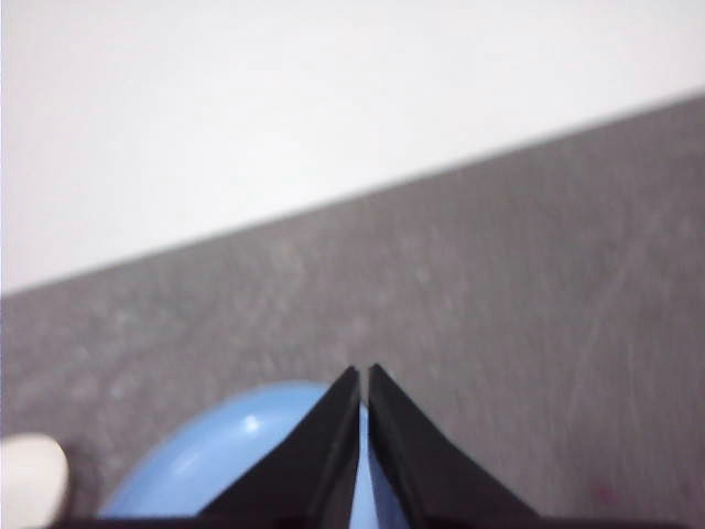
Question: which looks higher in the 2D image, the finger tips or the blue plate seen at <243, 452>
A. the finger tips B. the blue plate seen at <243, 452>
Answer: A

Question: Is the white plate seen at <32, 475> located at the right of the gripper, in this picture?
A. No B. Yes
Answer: A

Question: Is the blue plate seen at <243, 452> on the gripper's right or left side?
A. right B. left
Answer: B

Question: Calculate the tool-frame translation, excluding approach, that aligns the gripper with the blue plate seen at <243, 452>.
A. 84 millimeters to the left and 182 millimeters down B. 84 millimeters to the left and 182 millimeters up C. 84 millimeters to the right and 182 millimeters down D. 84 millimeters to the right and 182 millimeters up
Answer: A

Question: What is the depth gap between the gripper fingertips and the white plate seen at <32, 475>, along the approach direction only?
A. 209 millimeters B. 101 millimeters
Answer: A

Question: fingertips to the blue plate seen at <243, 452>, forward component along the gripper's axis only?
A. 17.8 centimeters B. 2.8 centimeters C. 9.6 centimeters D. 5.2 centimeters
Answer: A

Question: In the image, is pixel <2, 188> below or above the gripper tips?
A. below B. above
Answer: B

